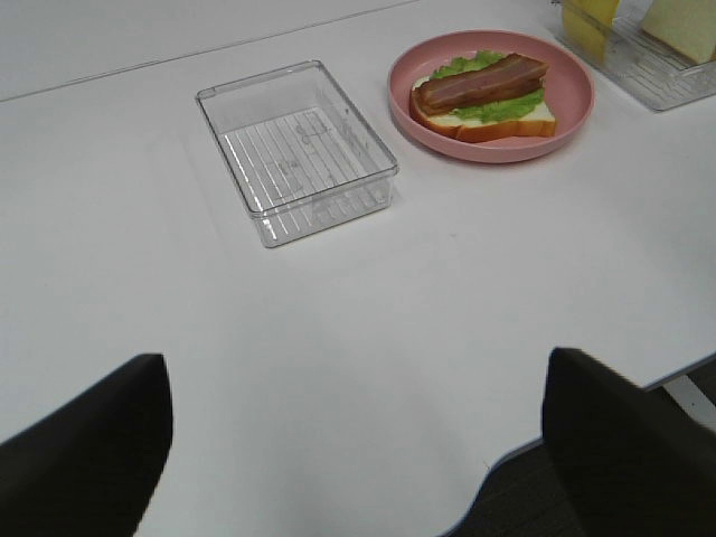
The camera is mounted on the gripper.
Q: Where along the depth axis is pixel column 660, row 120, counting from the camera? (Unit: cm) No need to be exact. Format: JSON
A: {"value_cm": 57}
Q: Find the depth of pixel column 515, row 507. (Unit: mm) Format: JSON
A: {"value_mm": 995}
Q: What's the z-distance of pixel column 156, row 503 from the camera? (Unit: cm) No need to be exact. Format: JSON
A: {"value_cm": 34}
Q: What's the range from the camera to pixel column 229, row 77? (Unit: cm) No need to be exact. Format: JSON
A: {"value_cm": 65}
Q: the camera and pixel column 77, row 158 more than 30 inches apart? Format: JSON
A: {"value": false}
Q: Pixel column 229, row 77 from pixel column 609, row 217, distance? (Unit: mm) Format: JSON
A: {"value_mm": 437}
